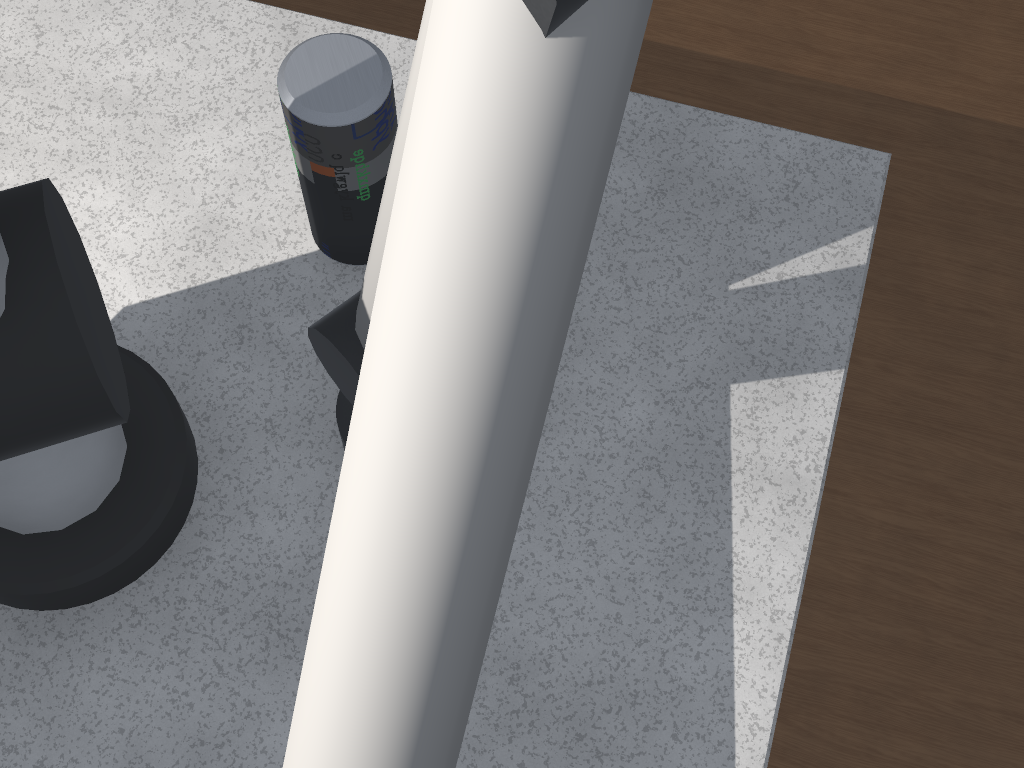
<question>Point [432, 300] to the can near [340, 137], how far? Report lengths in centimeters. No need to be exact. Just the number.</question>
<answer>37</answer>
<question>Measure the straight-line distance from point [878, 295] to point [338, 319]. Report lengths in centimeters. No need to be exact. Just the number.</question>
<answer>114</answer>
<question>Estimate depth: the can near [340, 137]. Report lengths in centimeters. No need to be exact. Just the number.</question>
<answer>61</answer>
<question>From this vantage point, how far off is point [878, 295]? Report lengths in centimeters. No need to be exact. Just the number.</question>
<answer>159</answer>
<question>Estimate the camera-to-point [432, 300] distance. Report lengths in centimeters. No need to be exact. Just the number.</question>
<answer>27</answer>
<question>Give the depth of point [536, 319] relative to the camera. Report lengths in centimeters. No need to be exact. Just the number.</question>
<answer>27</answer>
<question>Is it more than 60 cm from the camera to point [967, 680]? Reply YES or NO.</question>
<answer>YES</answer>
